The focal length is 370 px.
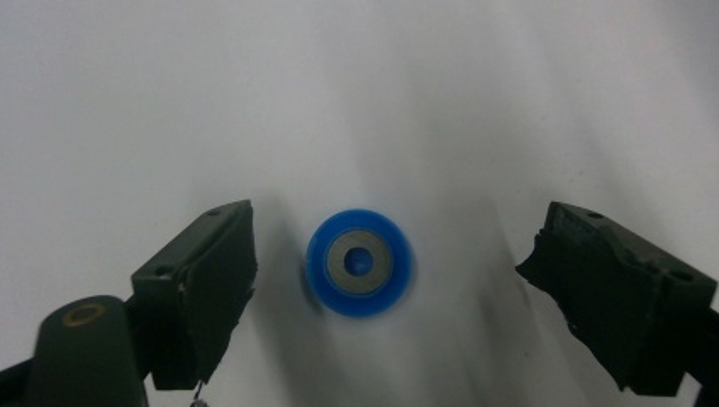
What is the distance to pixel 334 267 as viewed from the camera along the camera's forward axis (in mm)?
101

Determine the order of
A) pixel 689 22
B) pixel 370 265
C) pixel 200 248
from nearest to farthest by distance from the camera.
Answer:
1. pixel 200 248
2. pixel 370 265
3. pixel 689 22

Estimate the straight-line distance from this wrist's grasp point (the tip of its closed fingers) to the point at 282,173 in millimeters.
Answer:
36

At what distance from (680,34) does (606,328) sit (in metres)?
0.117

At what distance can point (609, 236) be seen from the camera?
0.070 m

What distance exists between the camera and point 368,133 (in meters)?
0.116

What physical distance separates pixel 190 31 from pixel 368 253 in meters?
0.093

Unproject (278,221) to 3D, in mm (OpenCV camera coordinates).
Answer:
(-24, 6, 110)

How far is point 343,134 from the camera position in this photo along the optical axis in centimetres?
11.6

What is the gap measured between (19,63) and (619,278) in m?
0.174

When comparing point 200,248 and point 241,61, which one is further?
point 241,61

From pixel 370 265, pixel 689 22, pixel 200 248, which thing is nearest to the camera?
pixel 200 248

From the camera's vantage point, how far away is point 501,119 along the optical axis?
0.387 feet

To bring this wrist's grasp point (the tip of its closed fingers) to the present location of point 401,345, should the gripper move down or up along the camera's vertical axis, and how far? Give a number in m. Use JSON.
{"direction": "down", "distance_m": 0.034}

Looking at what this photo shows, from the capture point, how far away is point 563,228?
83 mm

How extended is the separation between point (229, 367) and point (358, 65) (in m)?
0.099

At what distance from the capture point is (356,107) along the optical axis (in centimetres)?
11.8

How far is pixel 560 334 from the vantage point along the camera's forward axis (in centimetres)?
10.6

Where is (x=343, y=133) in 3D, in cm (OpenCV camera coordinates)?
(-0.5, -2.2, 11.6)

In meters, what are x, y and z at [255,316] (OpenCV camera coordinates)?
(-0.030, 0.032, 0.105)

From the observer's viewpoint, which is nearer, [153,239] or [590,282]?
[590,282]

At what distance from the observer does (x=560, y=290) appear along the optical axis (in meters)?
0.084

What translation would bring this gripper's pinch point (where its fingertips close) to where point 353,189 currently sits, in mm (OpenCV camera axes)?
(-10, -11, 0)

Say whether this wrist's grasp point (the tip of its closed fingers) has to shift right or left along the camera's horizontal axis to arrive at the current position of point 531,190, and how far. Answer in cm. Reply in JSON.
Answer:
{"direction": "right", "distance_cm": 4.5}

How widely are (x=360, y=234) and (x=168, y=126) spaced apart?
6.9cm

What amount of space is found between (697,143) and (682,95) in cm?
1.7

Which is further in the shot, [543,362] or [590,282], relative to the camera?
[543,362]
